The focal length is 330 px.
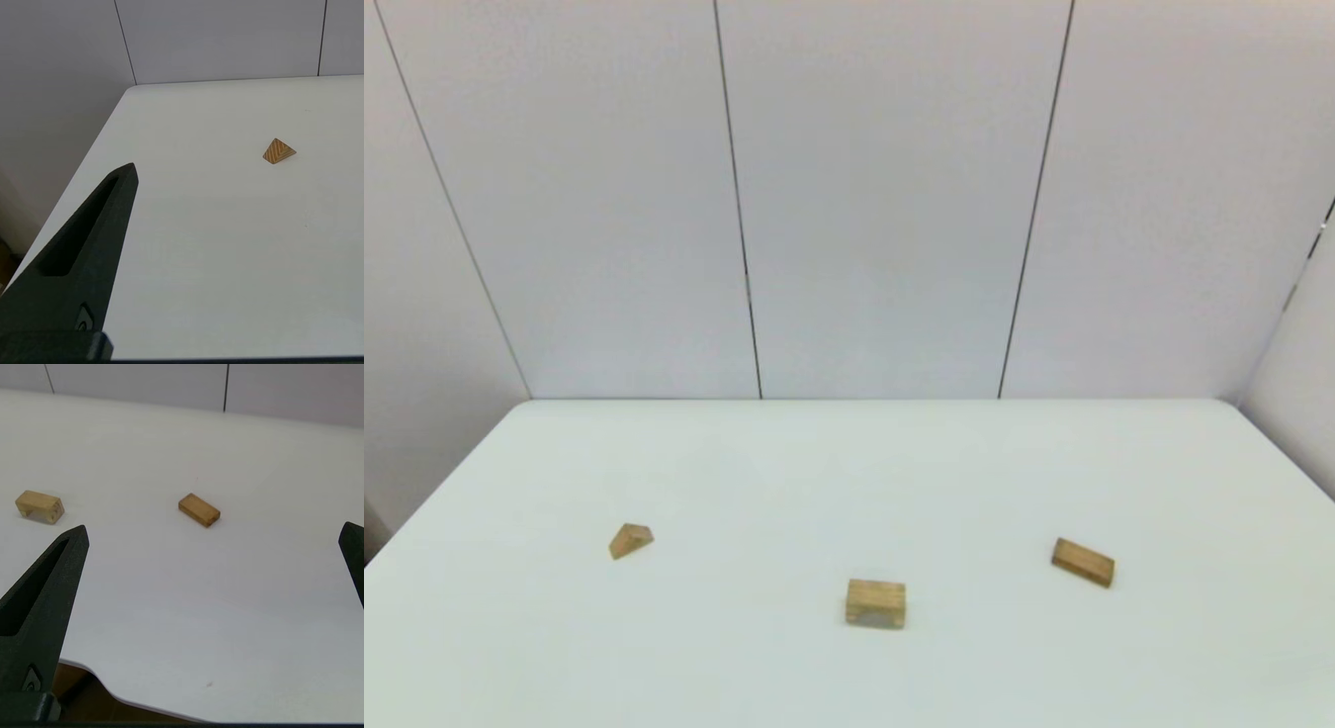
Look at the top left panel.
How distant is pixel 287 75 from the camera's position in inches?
26.69

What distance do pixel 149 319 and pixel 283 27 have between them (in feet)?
1.89

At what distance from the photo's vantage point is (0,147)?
0.93m

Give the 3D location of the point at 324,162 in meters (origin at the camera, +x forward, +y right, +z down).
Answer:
(0.440, 0.203, -0.028)

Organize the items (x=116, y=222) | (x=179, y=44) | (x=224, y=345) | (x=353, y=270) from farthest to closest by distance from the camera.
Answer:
(x=179, y=44) → (x=353, y=270) → (x=224, y=345) → (x=116, y=222)

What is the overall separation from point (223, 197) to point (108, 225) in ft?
1.09

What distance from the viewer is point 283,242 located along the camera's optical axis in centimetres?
34.6

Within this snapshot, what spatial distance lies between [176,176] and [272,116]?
0.715ft

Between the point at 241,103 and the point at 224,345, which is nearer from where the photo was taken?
the point at 224,345

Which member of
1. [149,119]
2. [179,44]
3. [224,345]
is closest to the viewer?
[224,345]

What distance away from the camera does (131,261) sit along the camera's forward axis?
1.197ft

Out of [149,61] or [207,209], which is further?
[149,61]

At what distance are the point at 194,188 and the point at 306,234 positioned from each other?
0.524 ft

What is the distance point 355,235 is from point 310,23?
0.46m

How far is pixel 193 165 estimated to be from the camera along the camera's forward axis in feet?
1.58

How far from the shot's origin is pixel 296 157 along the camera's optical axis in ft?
1.50

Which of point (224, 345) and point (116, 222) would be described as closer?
point (116, 222)

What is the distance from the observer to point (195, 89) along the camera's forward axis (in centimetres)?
68.1

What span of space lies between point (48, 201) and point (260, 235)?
832 millimetres

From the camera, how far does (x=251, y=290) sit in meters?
0.31

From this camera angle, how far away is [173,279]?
13.23 inches

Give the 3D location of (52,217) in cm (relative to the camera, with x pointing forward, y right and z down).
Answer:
(43.8, -15.7, 4.5)

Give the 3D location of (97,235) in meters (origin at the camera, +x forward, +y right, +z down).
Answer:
(0.087, -0.021, 0.014)
